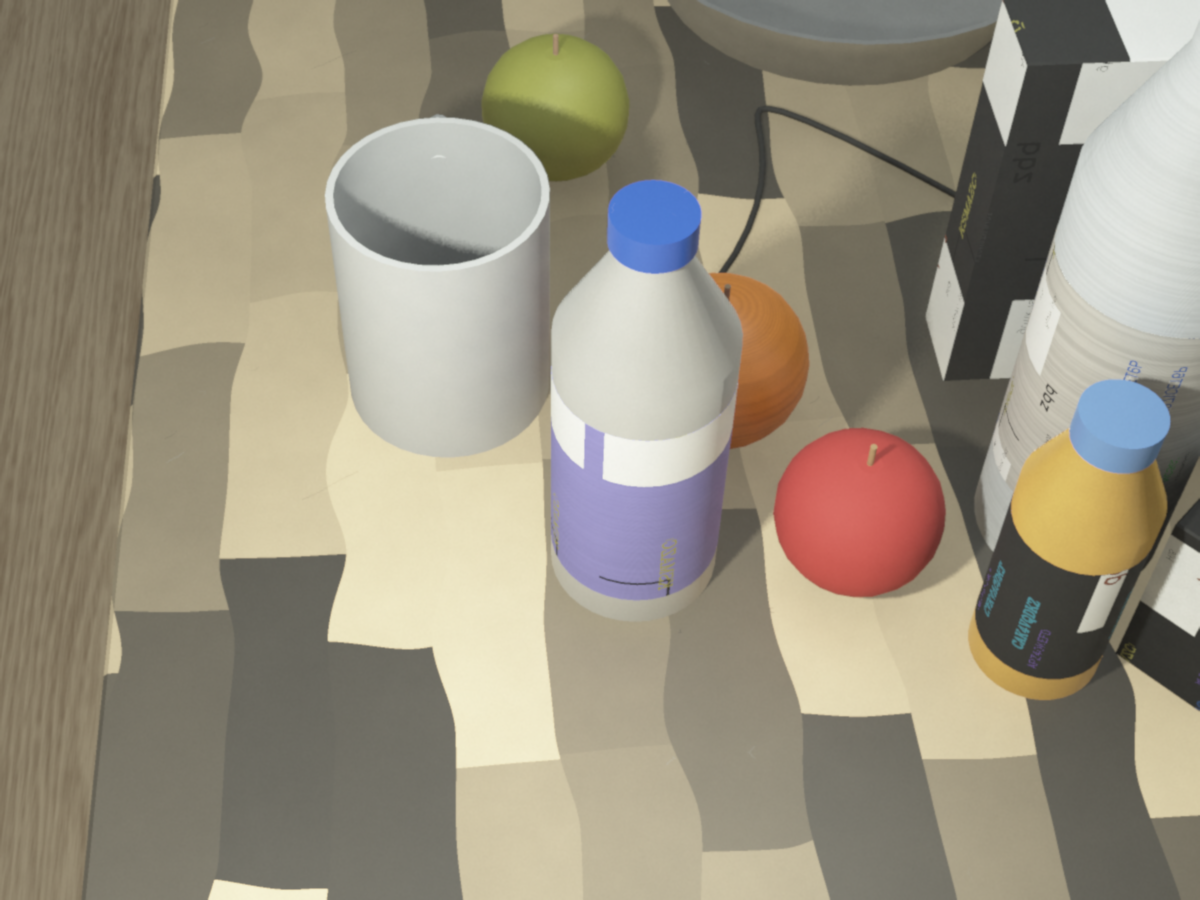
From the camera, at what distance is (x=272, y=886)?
2.034ft

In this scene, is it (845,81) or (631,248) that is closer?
(631,248)

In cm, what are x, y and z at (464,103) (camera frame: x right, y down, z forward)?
(-6.8, -17.4, 88.5)

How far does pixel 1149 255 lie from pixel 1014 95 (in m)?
0.114

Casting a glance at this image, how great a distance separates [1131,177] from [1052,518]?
0.118 metres

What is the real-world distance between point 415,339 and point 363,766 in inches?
6.47

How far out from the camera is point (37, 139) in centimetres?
190.1

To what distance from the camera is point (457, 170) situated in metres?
0.728

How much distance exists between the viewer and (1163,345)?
0.593 m

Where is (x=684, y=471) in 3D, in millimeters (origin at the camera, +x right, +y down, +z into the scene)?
(30, 8, 624)

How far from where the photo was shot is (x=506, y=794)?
25.38 inches

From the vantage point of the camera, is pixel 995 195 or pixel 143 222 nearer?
pixel 995 195

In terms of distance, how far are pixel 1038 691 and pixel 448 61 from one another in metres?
0.446

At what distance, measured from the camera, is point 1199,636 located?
647mm

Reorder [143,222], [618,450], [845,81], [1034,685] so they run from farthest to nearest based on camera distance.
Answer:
1. [143,222]
2. [845,81]
3. [1034,685]
4. [618,450]

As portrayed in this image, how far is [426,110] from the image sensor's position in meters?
0.881

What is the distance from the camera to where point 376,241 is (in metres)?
0.741

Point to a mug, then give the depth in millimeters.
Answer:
(443, 323), 678 millimeters
